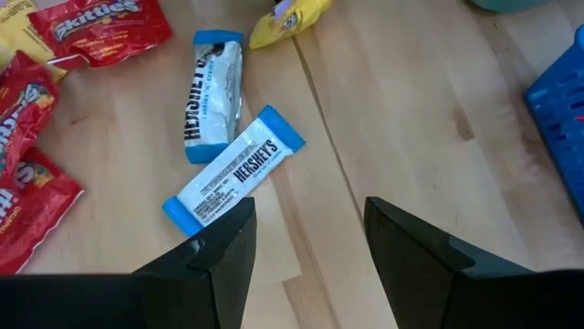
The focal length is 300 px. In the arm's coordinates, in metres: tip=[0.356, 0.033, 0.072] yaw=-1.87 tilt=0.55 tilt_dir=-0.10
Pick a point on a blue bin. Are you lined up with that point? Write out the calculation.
Blue bin: pixel (554, 96)
Going straight down, the gripper lands at: (322, 216)
Offset right in the picture ≈ 0.127 m
Offset up in the picture ≈ 0.065 m
Picture right, in the arm's axes = (cos(yaw), sin(yaw)) = (cos(-1.87), sin(-1.87)) = (-0.295, -0.956)
Picture up, in the arm's axes = (-sin(yaw), cos(yaw)) = (0.956, -0.295)
Move = offset right × picture right + offset up × picture up = 0.127 × (-0.295, -0.956) + 0.065 × (0.956, -0.295) = (0.025, -0.141) m
New position = tip + move = (0.356, 0.033) + (0.025, -0.141) = (0.381, -0.108) m
Distance to move = √(0.025² + (-0.141)²) = 0.143 m
Lined up (within 0.02 m)? 0.143 ≥ 0.02, so no
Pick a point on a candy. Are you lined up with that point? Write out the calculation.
Candy: pixel (270, 141)
Going straight down, the gripper lands at: (322, 216)
Offset right in the picture ≈ -0.031 m
Offset up in the picture ≈ 0.045 m
Picture right, in the arm's axes = (cos(yaw), sin(yaw)) = (cos(-1.87), sin(-1.87)) = (-0.295, -0.956)
Picture up, in the arm's axes = (-sin(yaw), cos(yaw)) = (0.956, -0.295)
Move = offset right × picture right + offset up × picture up = -0.031 × (-0.295, -0.956) + 0.045 × (0.956, -0.295) = (0.052, 0.016) m
New position = tip + move = (0.356, 0.033) + (0.052, 0.016) = (0.408, 0.049) m
Distance to move = √(0.052² + 0.016²) = 0.054 m
Lined up (within 0.02 m)? 0.054 ≥ 0.02, so no
